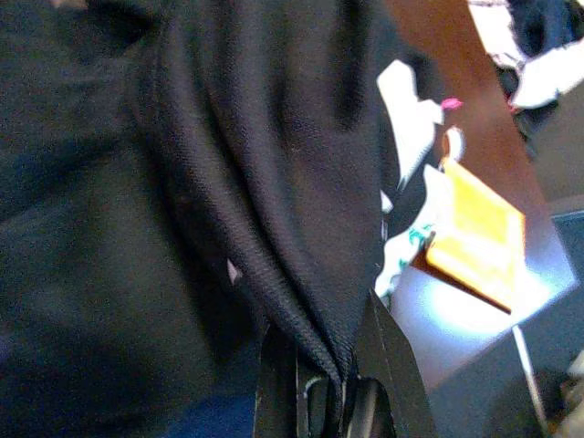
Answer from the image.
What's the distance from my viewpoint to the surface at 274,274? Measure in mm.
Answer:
71 mm from the camera.
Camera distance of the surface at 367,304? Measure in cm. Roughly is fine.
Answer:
Roughly 8 cm.
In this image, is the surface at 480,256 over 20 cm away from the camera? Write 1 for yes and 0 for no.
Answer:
1
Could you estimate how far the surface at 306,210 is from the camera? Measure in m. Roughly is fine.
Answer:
Estimated at 0.08 m.
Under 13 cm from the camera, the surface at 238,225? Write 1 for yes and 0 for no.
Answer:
1
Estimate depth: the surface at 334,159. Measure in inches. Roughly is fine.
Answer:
It's 4 in away.
